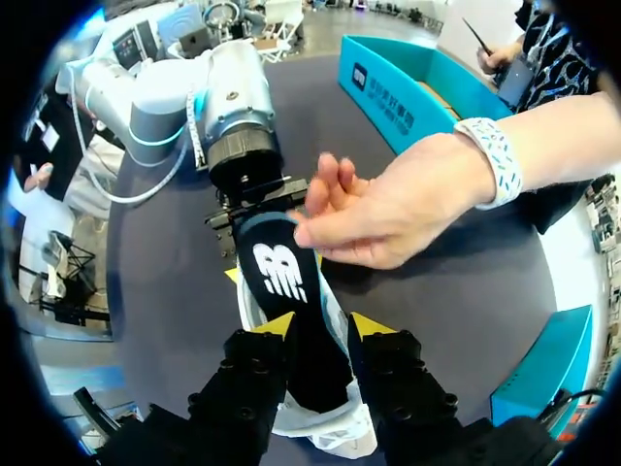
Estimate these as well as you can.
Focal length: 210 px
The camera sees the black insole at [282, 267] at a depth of 16cm.
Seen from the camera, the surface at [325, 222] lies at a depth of 14cm.
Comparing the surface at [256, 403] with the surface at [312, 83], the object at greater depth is the surface at [312, 83].
